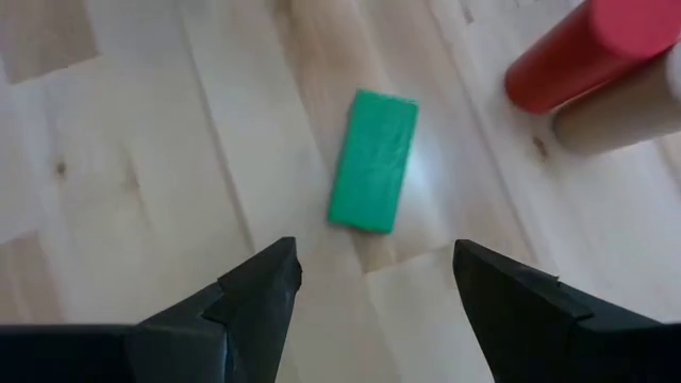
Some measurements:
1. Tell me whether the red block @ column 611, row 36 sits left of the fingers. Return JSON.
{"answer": false}
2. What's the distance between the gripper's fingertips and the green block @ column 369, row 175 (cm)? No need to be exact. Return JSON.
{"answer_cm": 5}
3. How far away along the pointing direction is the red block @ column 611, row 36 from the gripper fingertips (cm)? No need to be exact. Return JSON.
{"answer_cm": 3}
